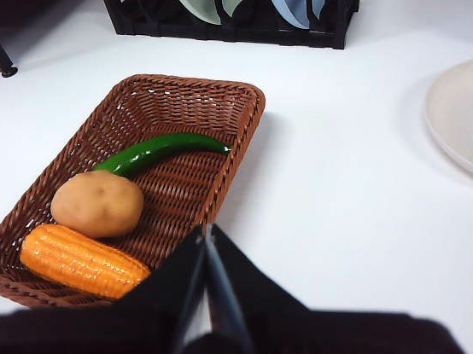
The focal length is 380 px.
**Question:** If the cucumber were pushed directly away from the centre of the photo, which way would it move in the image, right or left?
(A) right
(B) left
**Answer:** B

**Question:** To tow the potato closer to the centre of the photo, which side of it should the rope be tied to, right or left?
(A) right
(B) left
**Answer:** A

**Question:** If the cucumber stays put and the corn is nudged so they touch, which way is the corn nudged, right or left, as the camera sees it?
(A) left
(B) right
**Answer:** B

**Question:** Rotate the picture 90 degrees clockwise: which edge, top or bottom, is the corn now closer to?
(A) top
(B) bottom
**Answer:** A

